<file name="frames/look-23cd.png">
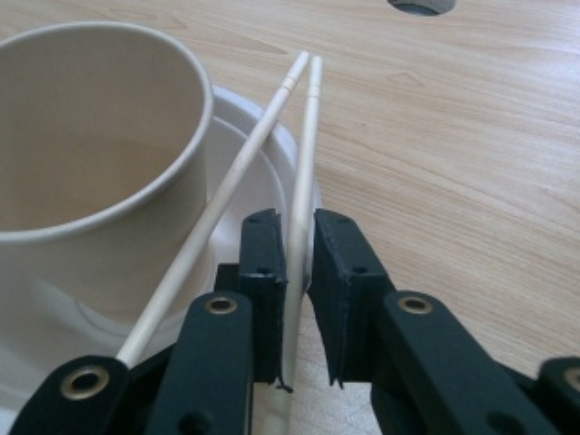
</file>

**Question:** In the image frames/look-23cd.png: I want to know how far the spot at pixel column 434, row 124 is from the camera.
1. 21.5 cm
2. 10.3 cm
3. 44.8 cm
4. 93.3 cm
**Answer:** 1

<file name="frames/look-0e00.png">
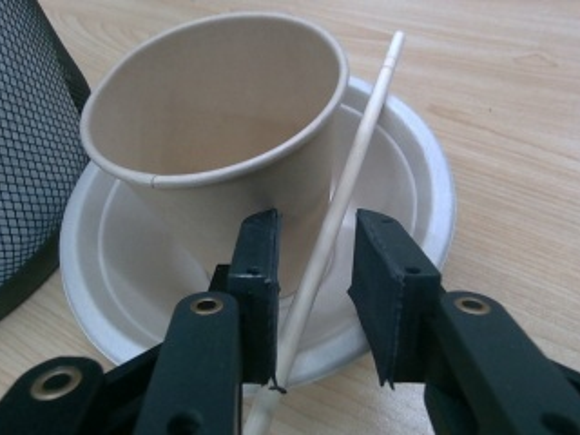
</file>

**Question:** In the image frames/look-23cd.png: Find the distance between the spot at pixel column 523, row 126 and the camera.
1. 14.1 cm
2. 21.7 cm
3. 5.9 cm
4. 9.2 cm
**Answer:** 2

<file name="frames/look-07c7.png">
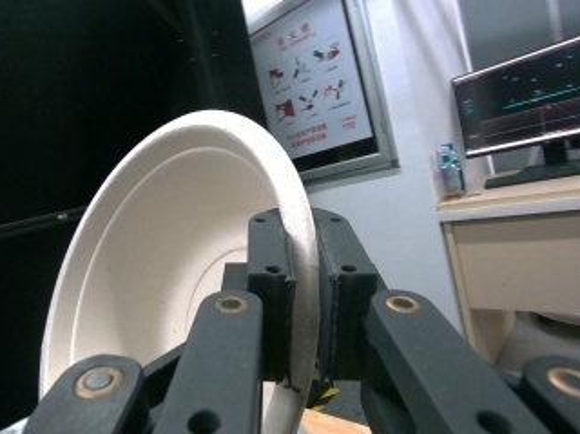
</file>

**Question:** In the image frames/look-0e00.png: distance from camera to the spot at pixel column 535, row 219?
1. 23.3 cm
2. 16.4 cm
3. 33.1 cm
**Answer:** 2

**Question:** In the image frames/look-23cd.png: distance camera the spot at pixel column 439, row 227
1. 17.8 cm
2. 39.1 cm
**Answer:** 1

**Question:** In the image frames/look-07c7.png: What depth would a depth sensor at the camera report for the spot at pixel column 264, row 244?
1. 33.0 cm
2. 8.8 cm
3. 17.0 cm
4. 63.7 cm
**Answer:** 2

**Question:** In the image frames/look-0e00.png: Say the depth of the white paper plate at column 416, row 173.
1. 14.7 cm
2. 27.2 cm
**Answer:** 1

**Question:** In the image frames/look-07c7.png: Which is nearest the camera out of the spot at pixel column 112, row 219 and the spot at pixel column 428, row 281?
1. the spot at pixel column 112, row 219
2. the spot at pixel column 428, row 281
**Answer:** 1

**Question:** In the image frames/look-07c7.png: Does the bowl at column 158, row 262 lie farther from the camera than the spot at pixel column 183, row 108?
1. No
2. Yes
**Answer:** 1

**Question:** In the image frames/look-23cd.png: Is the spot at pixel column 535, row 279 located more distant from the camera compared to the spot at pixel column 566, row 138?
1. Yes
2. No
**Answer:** 2

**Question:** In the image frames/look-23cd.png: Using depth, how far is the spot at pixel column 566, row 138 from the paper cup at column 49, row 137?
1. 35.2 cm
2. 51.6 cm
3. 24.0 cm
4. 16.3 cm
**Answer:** 3

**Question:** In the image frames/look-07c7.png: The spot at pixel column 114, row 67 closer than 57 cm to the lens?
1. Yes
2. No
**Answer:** 2

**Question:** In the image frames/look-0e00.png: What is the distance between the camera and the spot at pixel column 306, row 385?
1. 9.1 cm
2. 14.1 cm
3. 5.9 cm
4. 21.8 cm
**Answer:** 2

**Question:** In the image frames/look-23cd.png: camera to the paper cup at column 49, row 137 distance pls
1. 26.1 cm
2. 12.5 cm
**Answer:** 2

